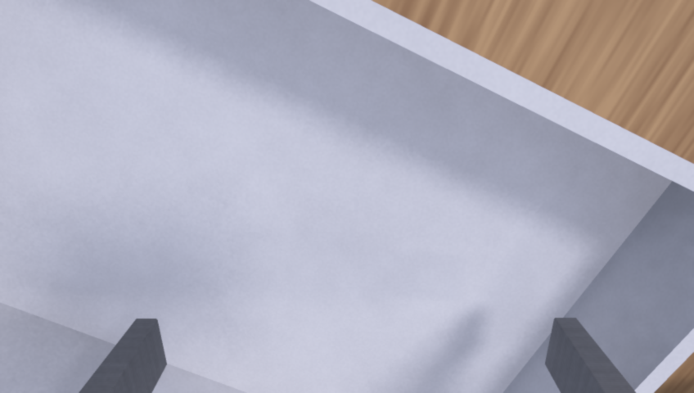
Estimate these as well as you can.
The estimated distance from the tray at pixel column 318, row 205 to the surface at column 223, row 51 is five centimetres.
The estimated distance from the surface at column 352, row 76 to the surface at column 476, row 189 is five centimetres.
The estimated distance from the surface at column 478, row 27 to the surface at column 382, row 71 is three centimetres.
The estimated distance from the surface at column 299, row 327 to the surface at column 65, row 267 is eight centimetres.
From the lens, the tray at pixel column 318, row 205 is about thirteen centimetres away.
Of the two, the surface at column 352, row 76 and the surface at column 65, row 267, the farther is the surface at column 65, row 267.
